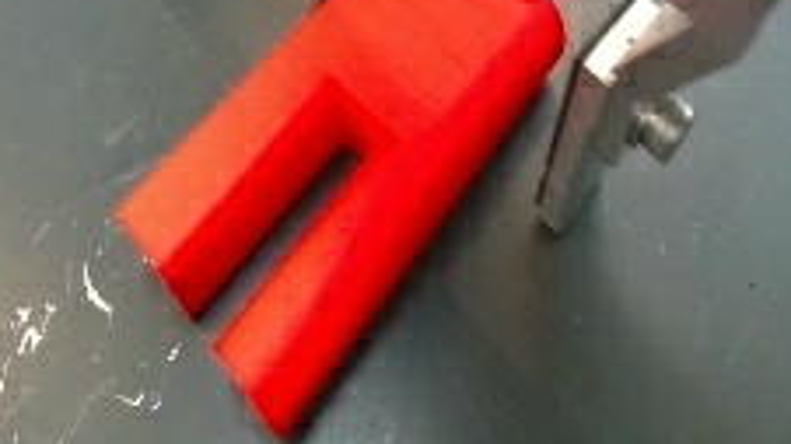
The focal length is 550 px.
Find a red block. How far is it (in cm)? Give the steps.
Position in the image: (421, 61)
Endpoints: (238, 88), (433, 230)
Apparent span = sqrt((433 - 238)^2 + (230 - 88)^2) = 241 px
Physical span: about 5.3 cm
Depth = focal length * physical span / apparent span = 550 * 5.3 / 241 = 12.1 cm
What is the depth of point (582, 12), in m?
0.163
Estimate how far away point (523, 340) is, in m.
0.120
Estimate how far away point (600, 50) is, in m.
0.105
